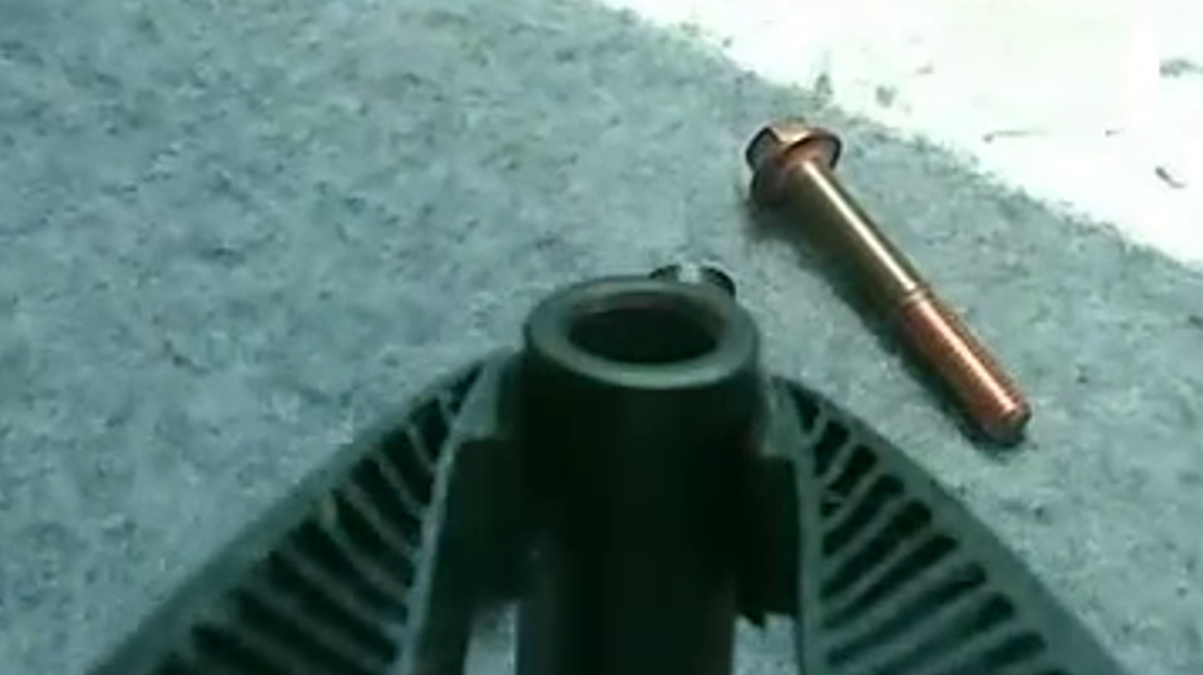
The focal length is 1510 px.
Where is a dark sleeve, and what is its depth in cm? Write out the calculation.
Location: (636, 535)
Edge pixels: (525, 515), (767, 515)
Span in pixels = 767 − 525 = 242 px
Physical span ≈ 1.9 cm
Depth = focal length × physical span ÷ span in pixels = 1510 × 1.9 ÷ 242 = 11.9 cm
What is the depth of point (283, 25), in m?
0.345
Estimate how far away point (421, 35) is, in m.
0.340
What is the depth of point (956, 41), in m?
0.332
